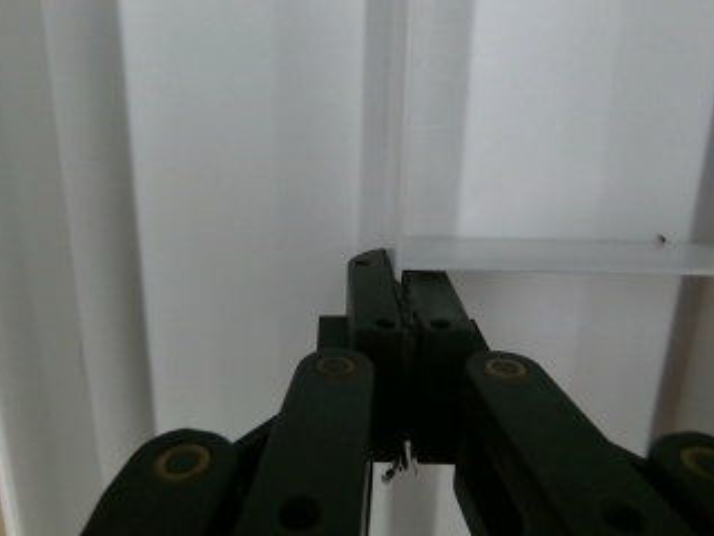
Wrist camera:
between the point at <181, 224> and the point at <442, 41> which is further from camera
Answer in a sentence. The point at <181, 224>, it's more distant.
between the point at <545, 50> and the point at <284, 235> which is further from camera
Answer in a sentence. The point at <284, 235>, it's more distant.
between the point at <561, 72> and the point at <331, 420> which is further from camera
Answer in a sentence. The point at <561, 72>, it's more distant.
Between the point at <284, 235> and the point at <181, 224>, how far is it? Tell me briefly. Looks like 3.6 cm.
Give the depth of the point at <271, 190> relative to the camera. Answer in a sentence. I'd estimate 16.2 cm.
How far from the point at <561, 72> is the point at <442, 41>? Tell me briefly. Around 3.5 cm.
